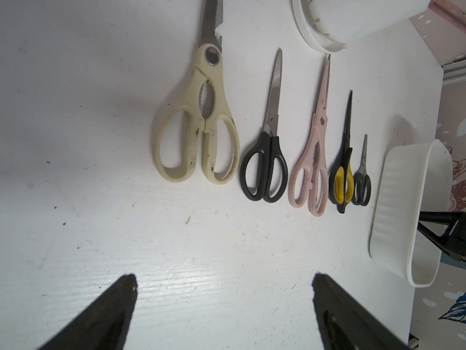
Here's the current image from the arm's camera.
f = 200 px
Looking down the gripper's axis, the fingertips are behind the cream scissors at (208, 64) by 5.4 inches.
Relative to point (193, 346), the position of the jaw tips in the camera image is higher.
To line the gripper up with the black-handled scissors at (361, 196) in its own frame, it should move 9.3 inches right and 4.0 inches down.
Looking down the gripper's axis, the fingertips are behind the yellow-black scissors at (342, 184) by 7.7 inches.
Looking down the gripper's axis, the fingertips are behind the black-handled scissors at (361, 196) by 8.8 inches.
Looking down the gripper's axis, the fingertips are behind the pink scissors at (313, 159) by 7.5 inches.
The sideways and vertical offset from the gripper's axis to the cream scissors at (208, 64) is 0.6 inches left and 3.5 inches up.
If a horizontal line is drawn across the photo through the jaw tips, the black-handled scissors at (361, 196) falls above it.
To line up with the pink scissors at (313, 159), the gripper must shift right.
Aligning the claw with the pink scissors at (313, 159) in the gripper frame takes 4.8 inches right and 0.9 inches down.
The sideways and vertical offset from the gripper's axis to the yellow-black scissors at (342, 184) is 7.0 inches right and 2.5 inches down.
